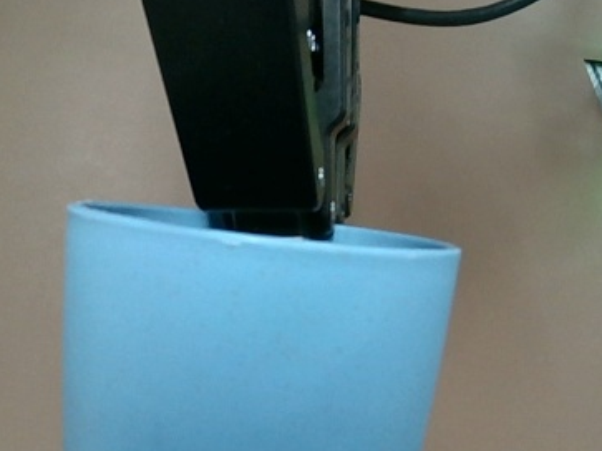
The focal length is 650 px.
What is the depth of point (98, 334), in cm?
10.7
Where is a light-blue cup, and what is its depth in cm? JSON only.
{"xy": [251, 373], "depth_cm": 10.0}
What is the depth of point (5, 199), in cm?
57.6
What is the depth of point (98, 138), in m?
0.641
